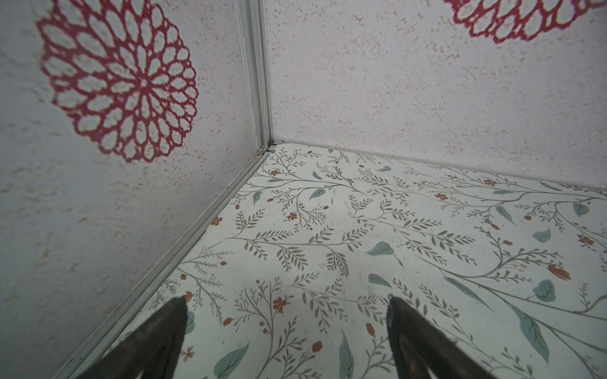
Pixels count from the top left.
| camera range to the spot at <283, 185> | 35 cm. |
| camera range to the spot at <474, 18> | 29 cm. |
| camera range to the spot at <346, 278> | 23 cm. |
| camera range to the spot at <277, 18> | 38 cm. |
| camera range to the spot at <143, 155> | 26 cm. |
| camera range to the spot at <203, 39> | 31 cm. |
